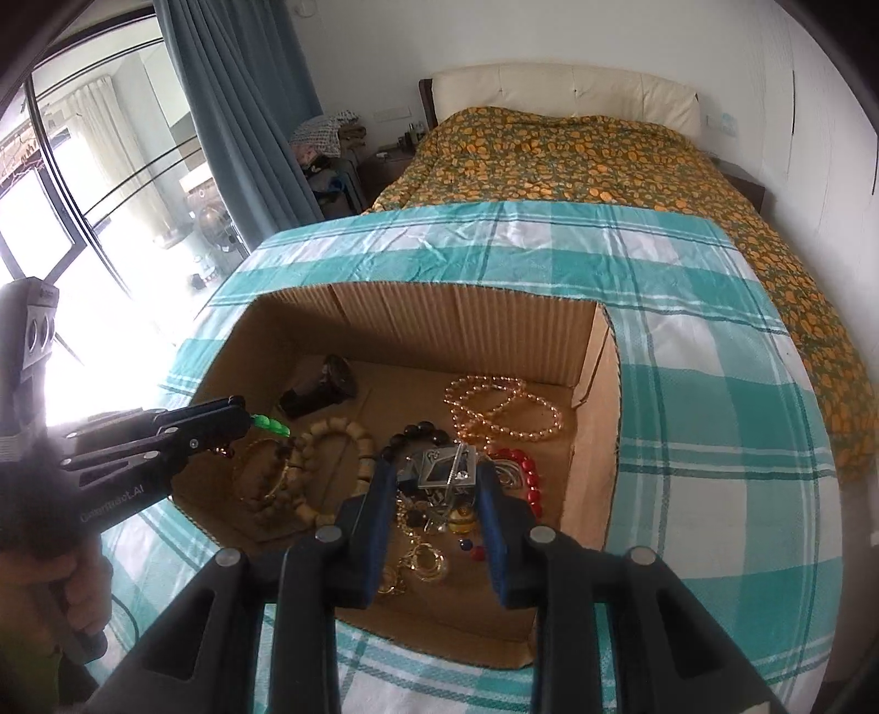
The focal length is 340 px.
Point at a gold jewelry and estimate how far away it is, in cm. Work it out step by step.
Location: (474, 425)
Edge pixels: (452, 416), (549, 401)
Size in the image = sqrt((549 - 452)^2 + (416 - 401)^2) = 98 px
Real size: about 7.6 cm
Depth = focal length * real size / size in the image = 340 * 7.6 / 98 = 26.4 cm
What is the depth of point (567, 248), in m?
0.376
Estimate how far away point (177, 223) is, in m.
2.023
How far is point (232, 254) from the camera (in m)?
1.788
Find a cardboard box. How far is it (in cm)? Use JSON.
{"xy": [407, 338], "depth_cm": 27.1}
